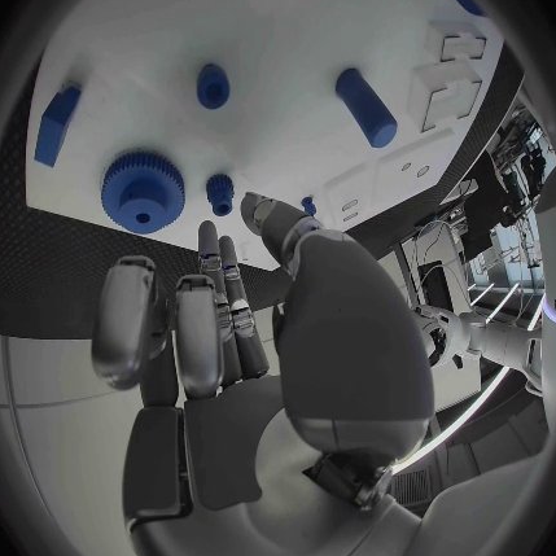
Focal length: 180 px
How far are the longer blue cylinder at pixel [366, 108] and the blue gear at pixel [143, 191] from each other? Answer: ~130 millimetres
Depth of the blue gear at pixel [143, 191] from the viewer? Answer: ~84 millimetres
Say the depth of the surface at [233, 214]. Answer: ~173 millimetres
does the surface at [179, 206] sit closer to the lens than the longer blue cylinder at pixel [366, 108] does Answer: no
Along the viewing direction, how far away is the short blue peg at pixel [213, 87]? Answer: ~51 millimetres
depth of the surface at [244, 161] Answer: ~120 millimetres
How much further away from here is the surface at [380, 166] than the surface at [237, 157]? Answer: ~53 millimetres
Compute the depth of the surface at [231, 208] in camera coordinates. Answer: ~128 millimetres
